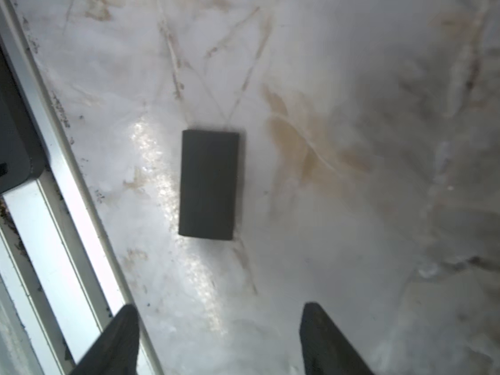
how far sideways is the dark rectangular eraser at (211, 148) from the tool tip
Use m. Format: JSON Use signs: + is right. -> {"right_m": -0.006}
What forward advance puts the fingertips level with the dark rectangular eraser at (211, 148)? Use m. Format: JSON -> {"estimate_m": 0.052}
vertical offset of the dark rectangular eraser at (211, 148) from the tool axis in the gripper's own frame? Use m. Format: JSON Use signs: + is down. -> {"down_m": -0.031}
